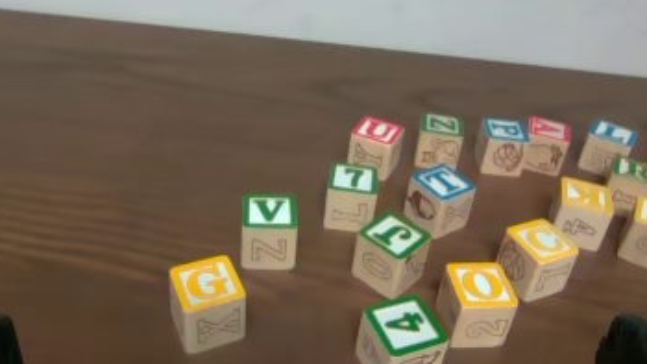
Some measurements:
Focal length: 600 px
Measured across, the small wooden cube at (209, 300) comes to 34 mm.
